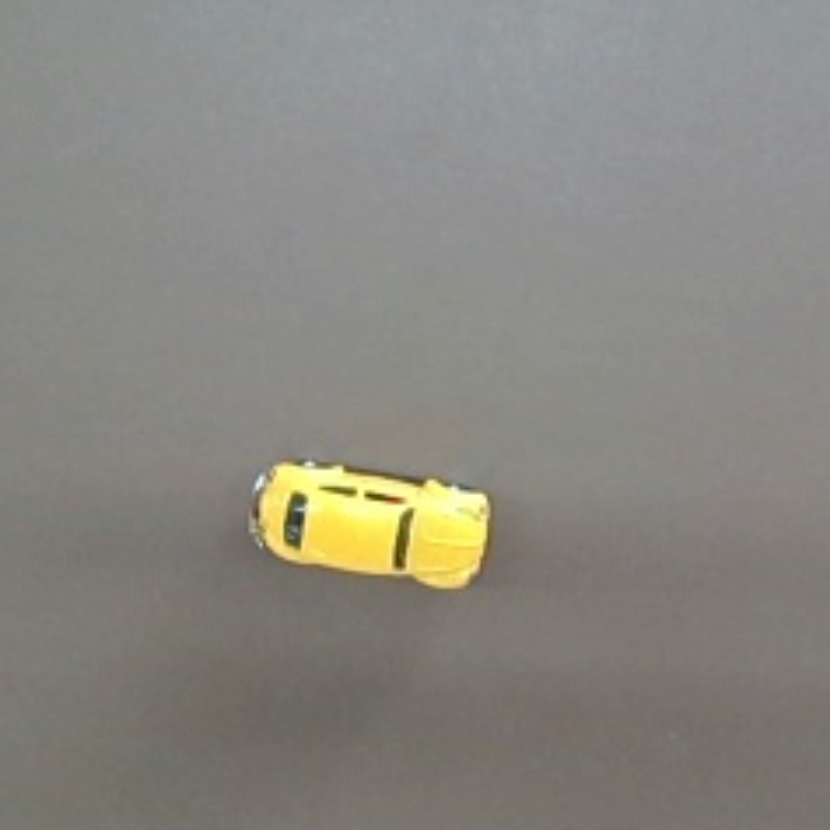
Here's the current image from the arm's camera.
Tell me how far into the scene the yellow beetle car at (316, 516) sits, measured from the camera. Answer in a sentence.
The yellow beetle car at (316, 516) sits about 61.3 cm away.
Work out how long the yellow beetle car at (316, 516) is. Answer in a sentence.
I make the yellow beetle car at (316, 516) about 10.8 cm.
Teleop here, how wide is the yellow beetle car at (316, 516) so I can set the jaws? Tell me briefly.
Maybe 4.6 cm.
